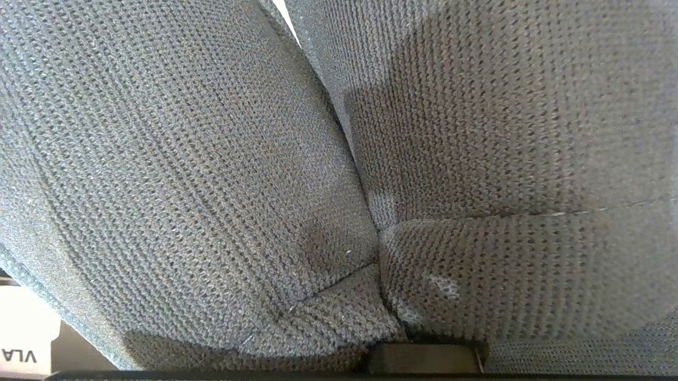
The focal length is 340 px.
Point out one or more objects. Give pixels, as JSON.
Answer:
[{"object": "knit slippers", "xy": [339, 174]}]

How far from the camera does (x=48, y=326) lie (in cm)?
33.4
